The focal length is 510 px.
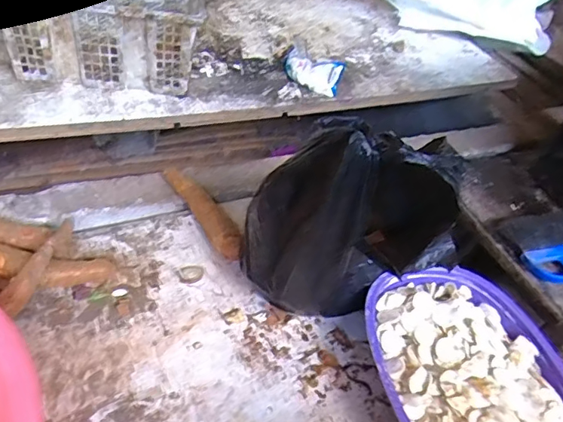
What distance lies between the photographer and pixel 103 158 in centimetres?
164.0

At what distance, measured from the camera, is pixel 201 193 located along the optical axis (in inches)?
30.36

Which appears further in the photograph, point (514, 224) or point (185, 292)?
point (514, 224)

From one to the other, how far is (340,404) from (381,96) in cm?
65.8

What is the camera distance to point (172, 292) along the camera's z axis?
674 millimetres

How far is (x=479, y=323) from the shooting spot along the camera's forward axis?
0.623m

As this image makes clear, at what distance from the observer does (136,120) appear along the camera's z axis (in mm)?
882

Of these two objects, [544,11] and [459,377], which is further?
[544,11]

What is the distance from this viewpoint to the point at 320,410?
58.1 centimetres

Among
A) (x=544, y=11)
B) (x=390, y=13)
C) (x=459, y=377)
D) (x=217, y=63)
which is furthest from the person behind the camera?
(x=544, y=11)

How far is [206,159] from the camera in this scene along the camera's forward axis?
5.871ft

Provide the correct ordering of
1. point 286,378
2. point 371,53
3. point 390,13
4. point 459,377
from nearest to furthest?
point 459,377, point 286,378, point 371,53, point 390,13

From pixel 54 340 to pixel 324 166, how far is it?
1.237 feet

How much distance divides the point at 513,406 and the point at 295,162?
34.1 cm

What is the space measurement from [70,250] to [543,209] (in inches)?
30.33

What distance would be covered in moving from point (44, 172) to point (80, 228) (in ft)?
3.085

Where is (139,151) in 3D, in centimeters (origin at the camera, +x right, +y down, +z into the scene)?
(-48.0, -20.2, 170.5)

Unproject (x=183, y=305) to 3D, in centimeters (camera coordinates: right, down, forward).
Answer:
(-12.7, 12.3, 66.0)

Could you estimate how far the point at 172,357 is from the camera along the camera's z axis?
60.4 cm

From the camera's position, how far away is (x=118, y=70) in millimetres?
898

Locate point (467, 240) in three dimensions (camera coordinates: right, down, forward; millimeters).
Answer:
(310, 50, 862)

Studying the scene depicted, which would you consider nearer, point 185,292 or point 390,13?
point 185,292

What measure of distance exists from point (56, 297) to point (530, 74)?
1583mm
